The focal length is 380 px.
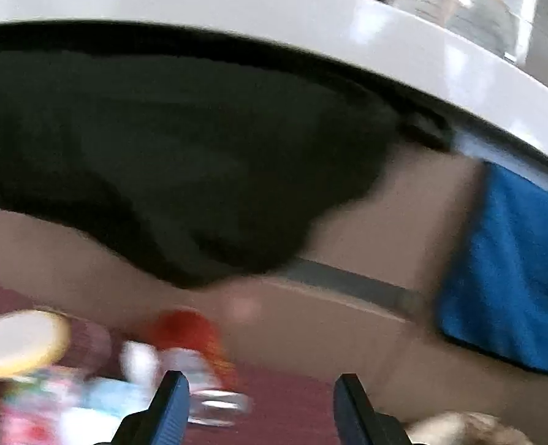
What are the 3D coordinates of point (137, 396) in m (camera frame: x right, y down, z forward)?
(-0.098, 0.122, 0.235)

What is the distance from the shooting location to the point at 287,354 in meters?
0.343

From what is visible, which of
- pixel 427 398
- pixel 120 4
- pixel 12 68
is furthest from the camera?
pixel 427 398

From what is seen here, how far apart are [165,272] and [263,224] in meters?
0.085

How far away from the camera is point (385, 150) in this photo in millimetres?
237

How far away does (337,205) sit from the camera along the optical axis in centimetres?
24.6

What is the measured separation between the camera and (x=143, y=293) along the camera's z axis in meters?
0.330

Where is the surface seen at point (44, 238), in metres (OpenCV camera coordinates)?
(-0.223, 0.009, 0.319)

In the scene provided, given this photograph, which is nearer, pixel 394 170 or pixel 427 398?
pixel 394 170

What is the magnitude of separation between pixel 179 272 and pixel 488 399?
36.8 cm

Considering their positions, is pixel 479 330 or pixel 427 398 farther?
pixel 427 398

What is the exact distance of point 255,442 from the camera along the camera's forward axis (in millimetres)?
264

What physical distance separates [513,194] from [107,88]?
32.6cm

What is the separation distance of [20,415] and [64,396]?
38 millimetres

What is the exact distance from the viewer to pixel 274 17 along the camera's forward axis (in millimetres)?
230

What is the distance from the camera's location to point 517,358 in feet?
1.019

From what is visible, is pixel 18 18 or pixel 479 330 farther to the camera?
pixel 479 330

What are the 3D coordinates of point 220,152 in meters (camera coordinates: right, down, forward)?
(-0.036, -0.048, 0.253)

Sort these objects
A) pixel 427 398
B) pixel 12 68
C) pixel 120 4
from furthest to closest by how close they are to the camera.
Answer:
1. pixel 427 398
2. pixel 12 68
3. pixel 120 4

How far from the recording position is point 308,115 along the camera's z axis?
0.816ft

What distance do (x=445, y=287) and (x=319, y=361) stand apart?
139 mm

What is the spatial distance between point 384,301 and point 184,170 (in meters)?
0.205

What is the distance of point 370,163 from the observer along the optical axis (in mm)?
229
